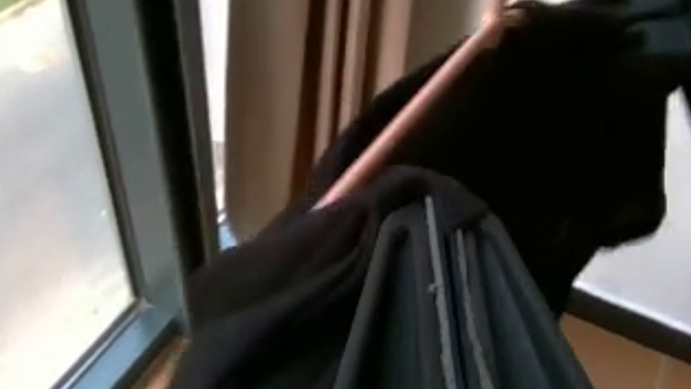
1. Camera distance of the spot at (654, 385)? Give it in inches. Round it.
It's roughly 58 inches from the lens.
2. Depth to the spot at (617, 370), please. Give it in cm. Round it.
Approximately 151 centimetres.
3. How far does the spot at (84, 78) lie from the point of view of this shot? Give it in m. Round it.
Somewhere near 1.16 metres.
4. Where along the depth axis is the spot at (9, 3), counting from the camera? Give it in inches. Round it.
The camera is 40 inches from the spot at (9, 3).
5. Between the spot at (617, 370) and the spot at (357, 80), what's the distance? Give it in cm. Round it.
It comes to 87 centimetres.
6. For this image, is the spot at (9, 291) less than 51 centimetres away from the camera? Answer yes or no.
no
